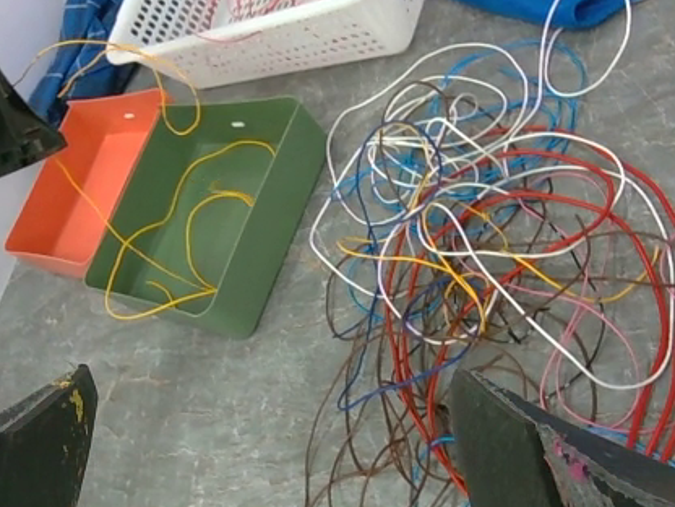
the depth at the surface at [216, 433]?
around 49.7 cm
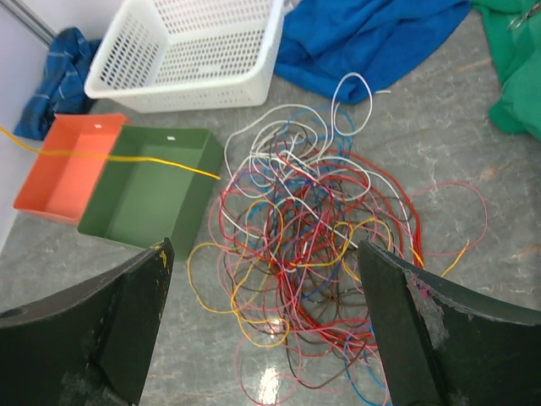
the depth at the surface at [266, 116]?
around 55.0 cm
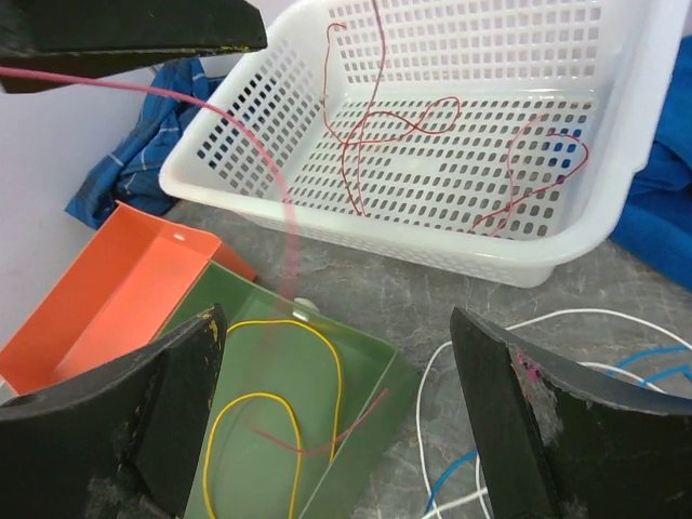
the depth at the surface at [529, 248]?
around 18.8 cm
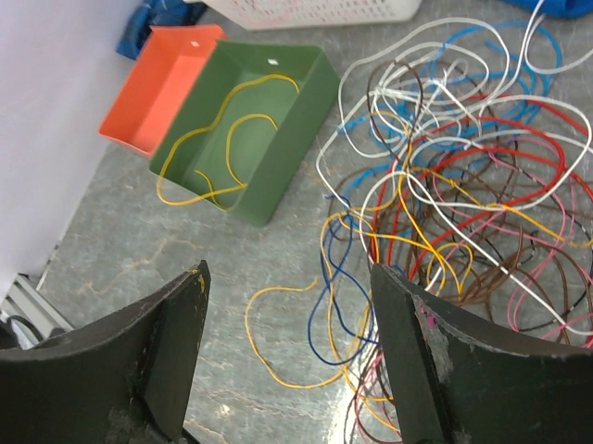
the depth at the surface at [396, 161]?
around 32.5 cm
